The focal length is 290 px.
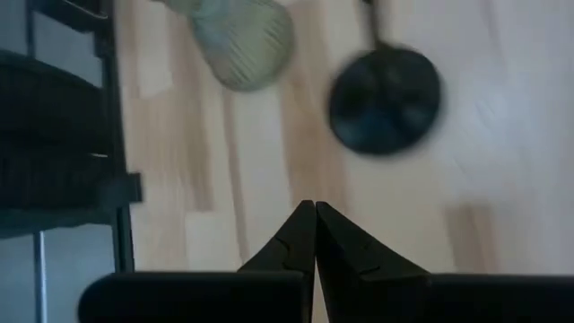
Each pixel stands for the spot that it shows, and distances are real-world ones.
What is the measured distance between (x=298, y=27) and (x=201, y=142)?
0.107m

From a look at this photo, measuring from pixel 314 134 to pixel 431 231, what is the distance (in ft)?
0.295

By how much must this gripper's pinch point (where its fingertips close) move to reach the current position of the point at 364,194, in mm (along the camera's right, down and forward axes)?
(36, 0, 68)

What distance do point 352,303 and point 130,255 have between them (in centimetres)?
22.5

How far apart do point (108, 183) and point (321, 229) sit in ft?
0.738

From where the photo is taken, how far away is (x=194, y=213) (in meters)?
0.216

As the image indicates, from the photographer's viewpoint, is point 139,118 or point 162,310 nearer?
point 162,310

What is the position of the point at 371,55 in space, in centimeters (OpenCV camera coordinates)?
(5.2, -6.7, 18.1)

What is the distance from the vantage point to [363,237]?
7.3cm

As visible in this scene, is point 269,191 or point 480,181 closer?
point 480,181

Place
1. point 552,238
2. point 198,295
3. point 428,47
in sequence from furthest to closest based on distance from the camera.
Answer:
point 428,47 > point 552,238 > point 198,295

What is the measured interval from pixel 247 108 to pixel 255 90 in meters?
0.014

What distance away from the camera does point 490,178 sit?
157 mm

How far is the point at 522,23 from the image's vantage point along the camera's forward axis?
15.7 cm

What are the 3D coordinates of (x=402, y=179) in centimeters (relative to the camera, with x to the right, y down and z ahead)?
(6.7, 1.0, 17.1)

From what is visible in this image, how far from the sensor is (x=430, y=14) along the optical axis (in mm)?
172

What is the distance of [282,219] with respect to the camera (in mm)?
194

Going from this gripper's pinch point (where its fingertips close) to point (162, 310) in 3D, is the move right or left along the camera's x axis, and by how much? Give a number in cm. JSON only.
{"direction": "left", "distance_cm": 2.6}

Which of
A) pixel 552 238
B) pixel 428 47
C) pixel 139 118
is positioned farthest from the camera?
pixel 139 118

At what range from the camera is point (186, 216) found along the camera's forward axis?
0.218 m

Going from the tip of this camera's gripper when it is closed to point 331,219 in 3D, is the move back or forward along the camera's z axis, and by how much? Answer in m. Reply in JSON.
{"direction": "back", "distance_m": 0.024}

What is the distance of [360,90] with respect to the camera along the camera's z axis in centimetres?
17.8

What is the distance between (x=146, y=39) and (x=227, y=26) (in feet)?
0.344

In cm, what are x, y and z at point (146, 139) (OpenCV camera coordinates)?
(-11.4, -1.9, 23.5)

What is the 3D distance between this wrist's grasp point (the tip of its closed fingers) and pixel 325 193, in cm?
7.7

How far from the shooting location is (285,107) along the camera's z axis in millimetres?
198

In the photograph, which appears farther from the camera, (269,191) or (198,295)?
(269,191)
